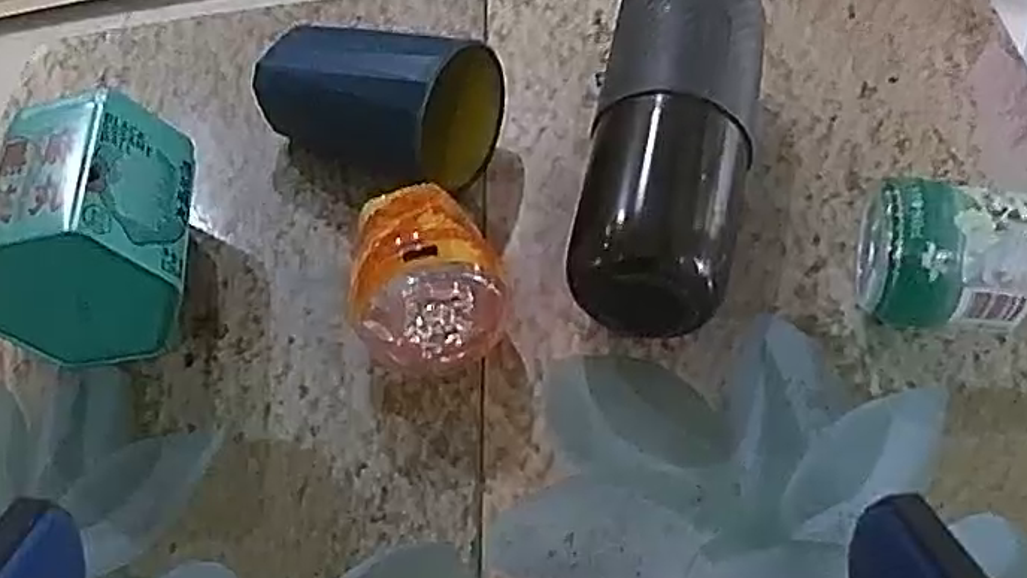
(1) Does nudging the dark blue cup toward the left edge of the picture mean closing in on the black flask sideways?
Solution: No
(2) For a viewer looking at a mirror reflection of this photo, which item sits on the right-hand side, the dark blue cup or the black flask?
Solution: The dark blue cup
